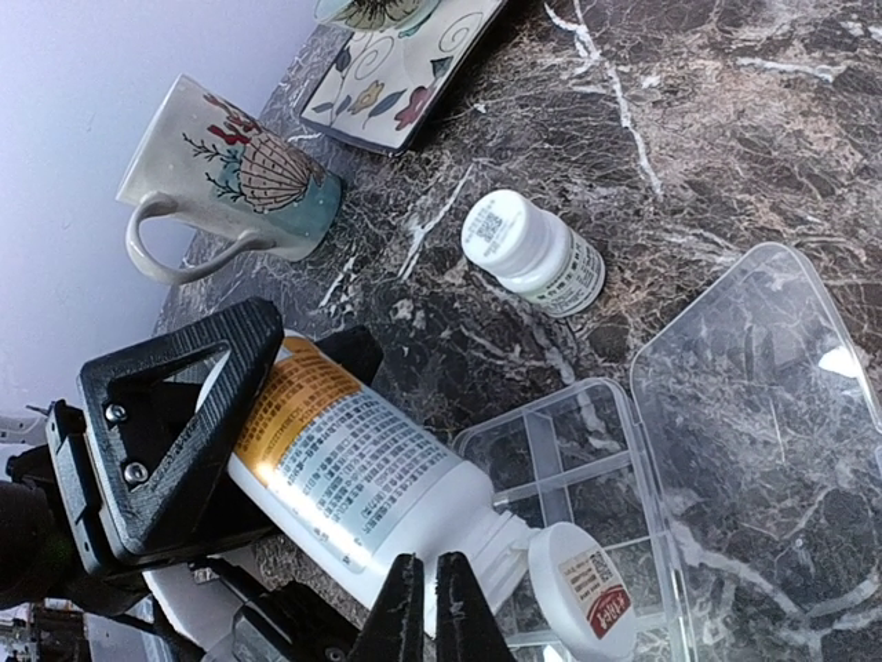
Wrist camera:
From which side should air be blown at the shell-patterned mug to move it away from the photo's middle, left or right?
right
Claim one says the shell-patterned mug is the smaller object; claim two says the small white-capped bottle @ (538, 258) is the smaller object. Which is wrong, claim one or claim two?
claim one
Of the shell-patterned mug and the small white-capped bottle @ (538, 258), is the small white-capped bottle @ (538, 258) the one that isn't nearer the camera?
no
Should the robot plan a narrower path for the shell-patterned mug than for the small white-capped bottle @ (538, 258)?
no
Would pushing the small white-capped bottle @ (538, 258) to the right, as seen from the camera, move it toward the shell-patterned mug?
no
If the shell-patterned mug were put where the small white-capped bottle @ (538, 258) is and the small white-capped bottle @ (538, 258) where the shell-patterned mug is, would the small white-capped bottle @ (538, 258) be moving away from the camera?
yes
